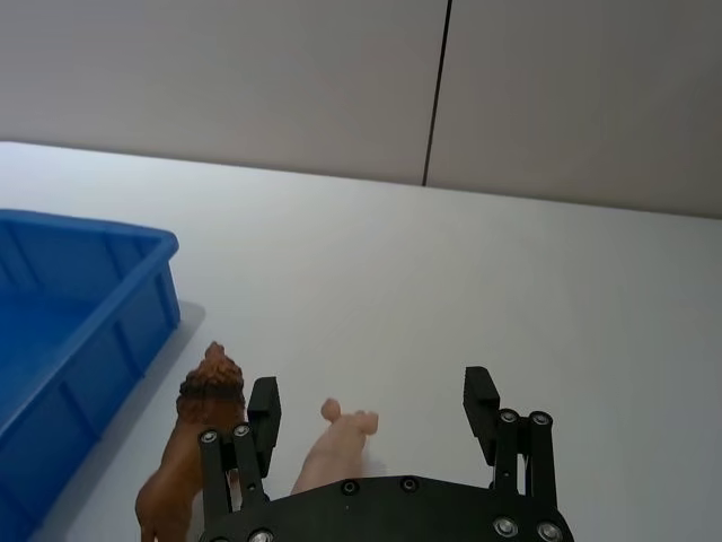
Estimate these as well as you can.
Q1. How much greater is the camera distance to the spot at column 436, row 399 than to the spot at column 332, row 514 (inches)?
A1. Depth difference is 7.5 inches.

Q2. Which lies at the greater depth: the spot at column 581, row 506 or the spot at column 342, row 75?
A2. The more distant is the spot at column 342, row 75.

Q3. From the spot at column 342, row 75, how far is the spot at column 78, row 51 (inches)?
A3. Straight line: 11.9 inches.

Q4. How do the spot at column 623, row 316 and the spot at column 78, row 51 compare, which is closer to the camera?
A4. The nearer one is the spot at column 623, row 316.

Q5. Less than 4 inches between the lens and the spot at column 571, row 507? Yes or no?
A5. No.

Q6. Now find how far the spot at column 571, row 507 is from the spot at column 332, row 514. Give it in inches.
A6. Around 7.7 inches, point to point.

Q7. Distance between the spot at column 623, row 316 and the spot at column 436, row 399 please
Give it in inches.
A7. Just about 7.5 inches.

